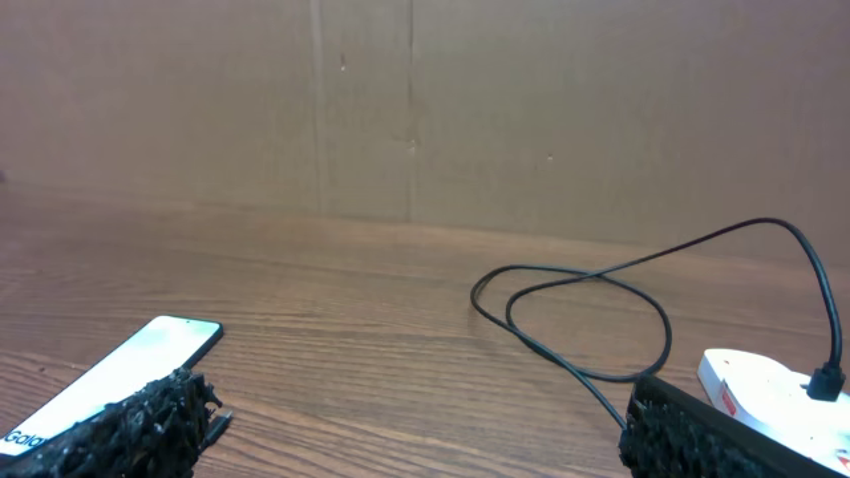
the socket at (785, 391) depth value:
29.3 cm
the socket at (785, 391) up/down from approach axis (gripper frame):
Down: 14.6 cm
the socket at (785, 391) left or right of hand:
Right
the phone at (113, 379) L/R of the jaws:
Left
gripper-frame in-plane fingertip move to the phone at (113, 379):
Left: 24.9 cm, down: 17.6 cm
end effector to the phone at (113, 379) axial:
19.2 cm
